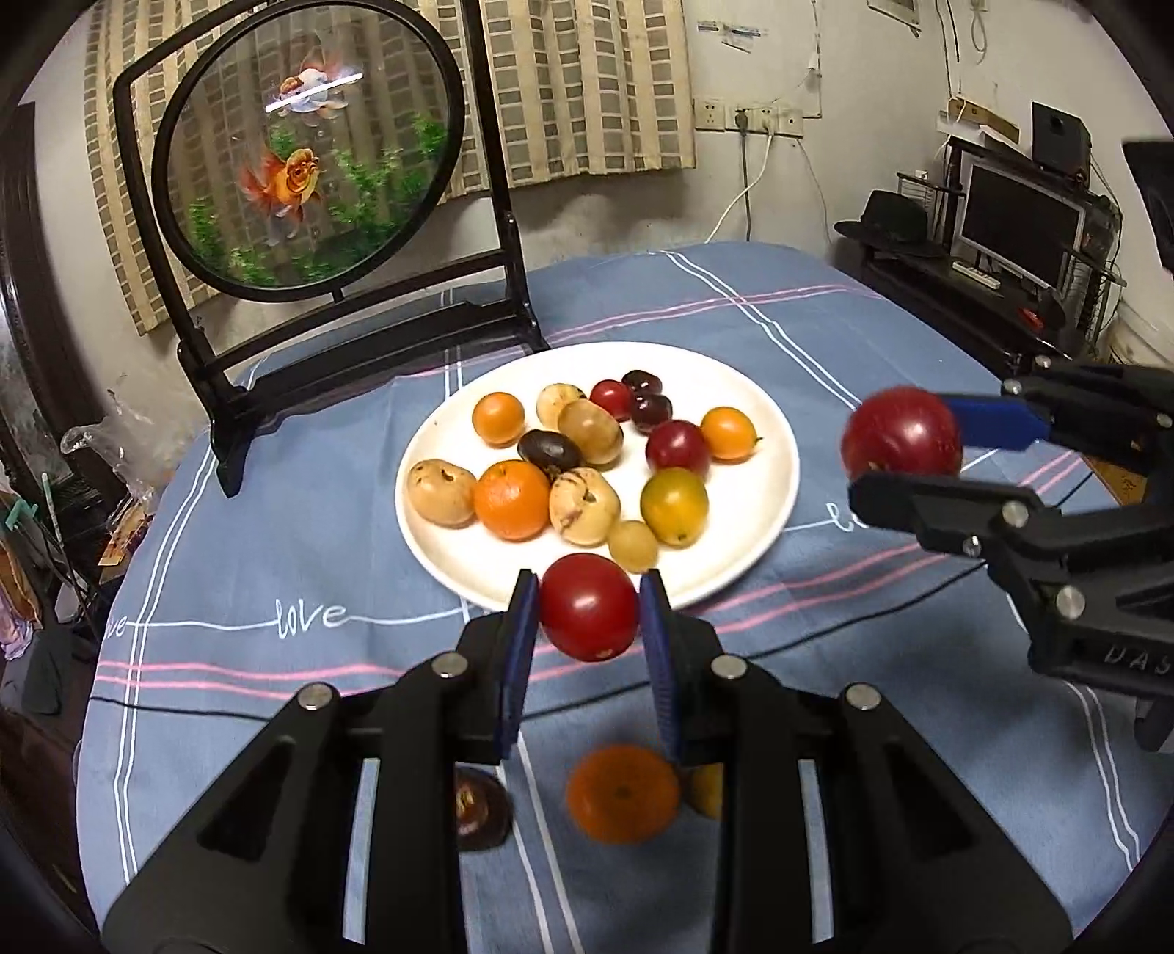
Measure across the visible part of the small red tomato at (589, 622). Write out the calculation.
Real span ≈ 3.1 cm
Endpoints: (589, 552), (589, 663)
Span in the image = 663 − 552 = 111 px
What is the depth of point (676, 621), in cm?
9.5
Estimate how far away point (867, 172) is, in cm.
96.1
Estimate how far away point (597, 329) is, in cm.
43.7
